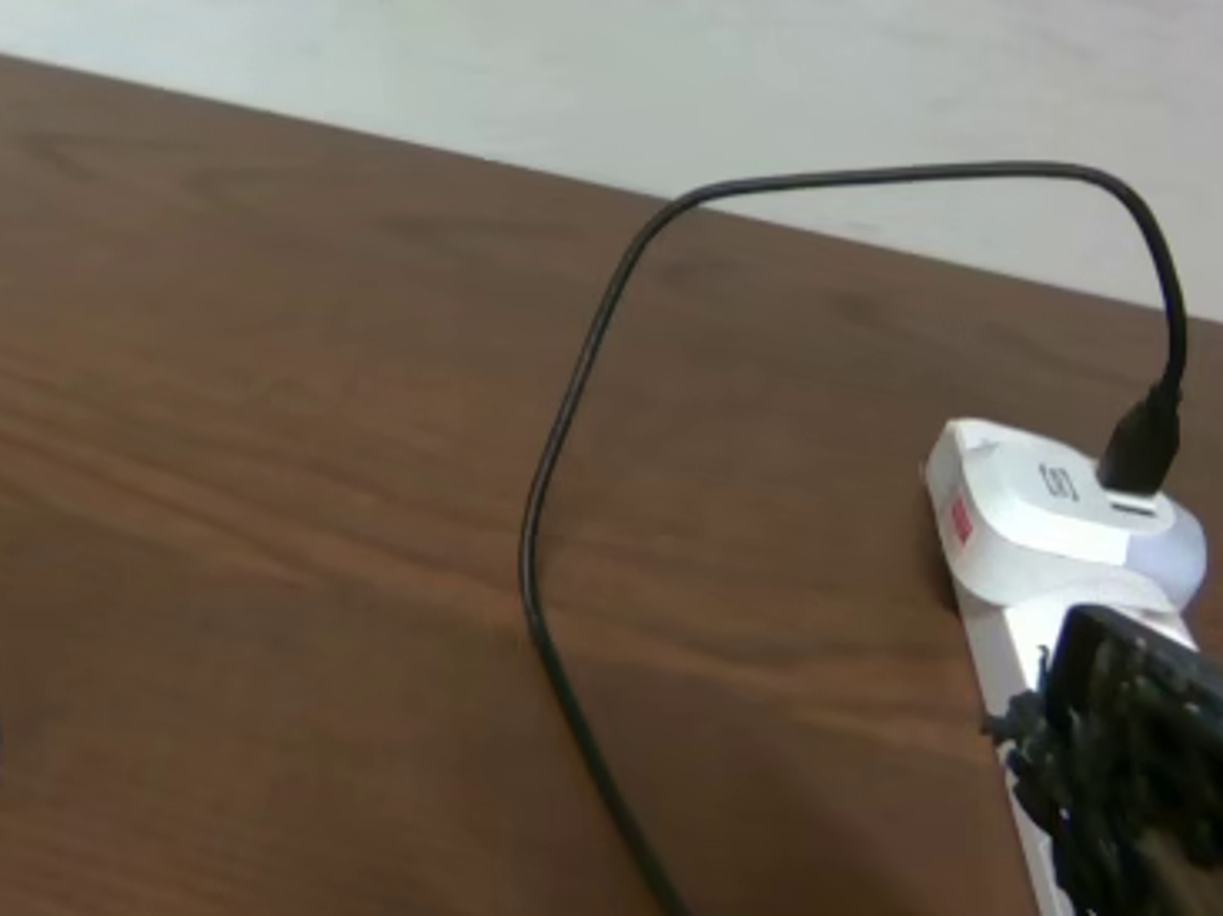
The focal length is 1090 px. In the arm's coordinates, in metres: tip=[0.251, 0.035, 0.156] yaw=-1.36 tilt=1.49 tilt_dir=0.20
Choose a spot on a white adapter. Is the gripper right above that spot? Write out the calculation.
White adapter: pixel (1060, 546)
Going straight down, the gripper lands: below the image
Gap right in the image: about 0.188 m
Gap up in the image: about 0.182 m
Image right, in the arm's axes = (cos(yaw), sin(yaw)) = (cos(-1.36), sin(-1.36)) = (0.209, -0.978)
Image up, in the arm's axes = (-sin(yaw), cos(yaw)) = (0.978, 0.209)
Move = gap right * image right + gap up * image up = 0.188 * (0.209, -0.978) + 0.182 * (0.978, 0.209) = (0.217, -0.146) m
Goal = tip + move = (0.251, 0.035) + (0.217, -0.146) = (0.468, -0.111) m
Length of the move = sqrt(0.217^2 + (-0.146)^2) = 0.262 m
Lined up (within 0.02 m)? 0.262 >= 0.02, so no
